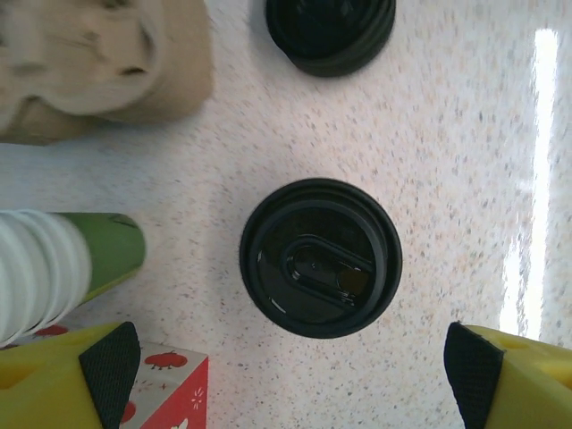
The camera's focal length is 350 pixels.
<question>how far is the brown pulp cup carrier at pixel 98,63 in front of gripper along the direction its pointing
Tell me briefly.</question>
<answer>Approximately 21.2 cm.</answer>
<question>Determine the lateral and vertical displacement of the end effector required to align it with the red box at pixel 170,391 in the gripper frame. Answer in a sentence.</question>
<answer>The offset is 9.7 cm to the left and 18.3 cm down.</answer>
<question>Determine the axial distance between the fingertips and the red box at pixel 170,391. Tell me briefly.</question>
<answer>11.5 cm or so.</answer>
<question>how much to move the arm left or right and up or down so it lines up with the brown pulp cup carrier at pixel 98,63
Answer in a sentence.</question>
<answer>Slide 14.6 cm to the left and 5.6 cm up.</answer>
